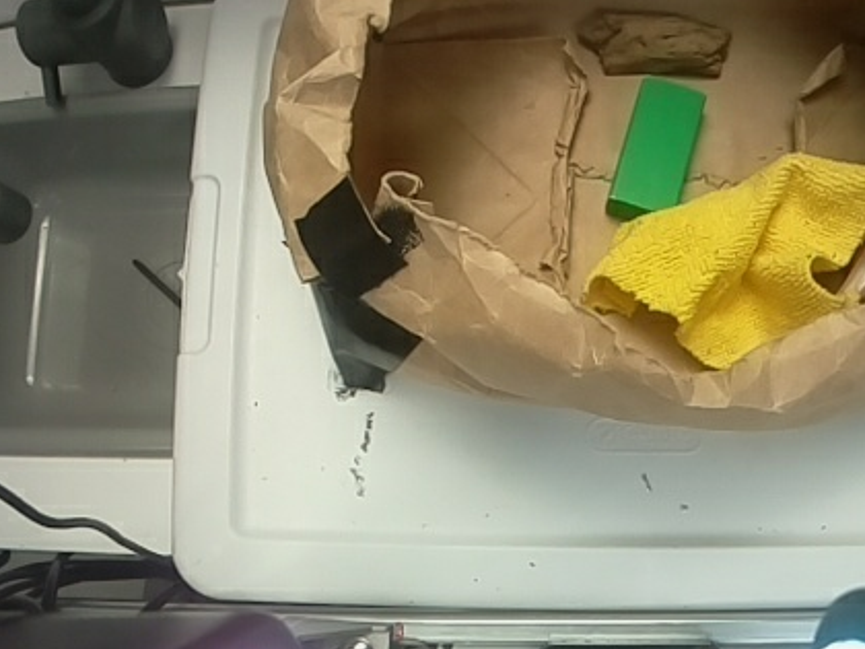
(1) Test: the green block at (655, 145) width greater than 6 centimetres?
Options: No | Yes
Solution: No
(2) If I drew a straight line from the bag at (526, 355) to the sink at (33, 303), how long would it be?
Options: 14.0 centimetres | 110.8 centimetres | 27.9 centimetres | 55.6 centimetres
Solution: 27.9 centimetres
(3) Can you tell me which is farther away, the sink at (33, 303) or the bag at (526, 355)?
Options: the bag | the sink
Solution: the sink
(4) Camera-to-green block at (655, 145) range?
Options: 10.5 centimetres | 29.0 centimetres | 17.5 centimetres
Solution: 29.0 centimetres
